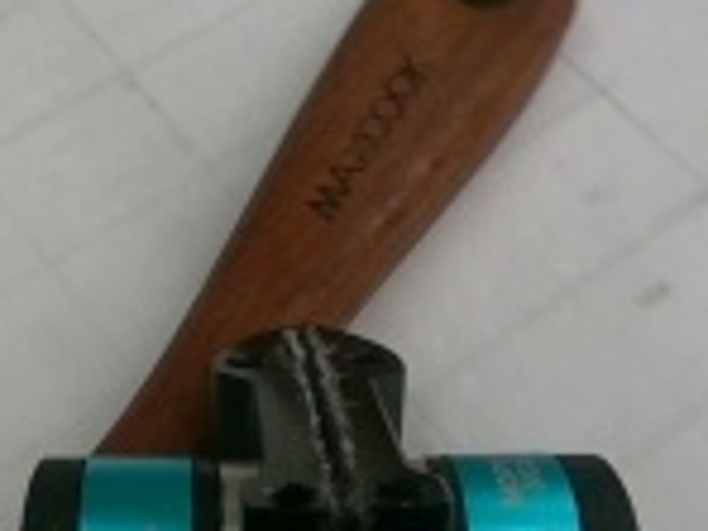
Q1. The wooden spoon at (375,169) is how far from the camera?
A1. 4.4 inches

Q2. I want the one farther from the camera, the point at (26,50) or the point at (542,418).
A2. The point at (26,50)

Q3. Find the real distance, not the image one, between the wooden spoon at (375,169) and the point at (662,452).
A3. 1.7 inches

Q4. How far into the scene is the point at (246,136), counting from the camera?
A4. 5.2 inches

